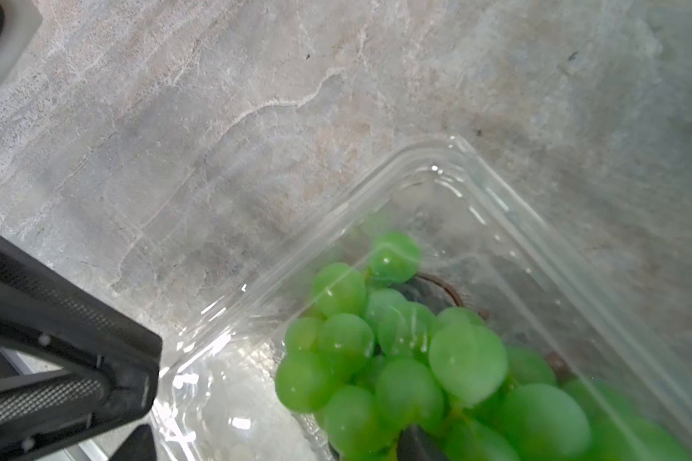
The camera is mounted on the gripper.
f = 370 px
The side of the gripper that the container near (449,144) is on is the right.
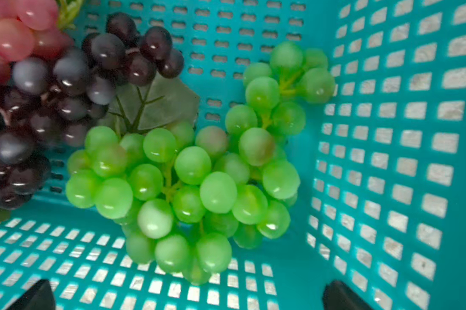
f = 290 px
The side of the gripper that the teal basket near (402,99) is on is the right.
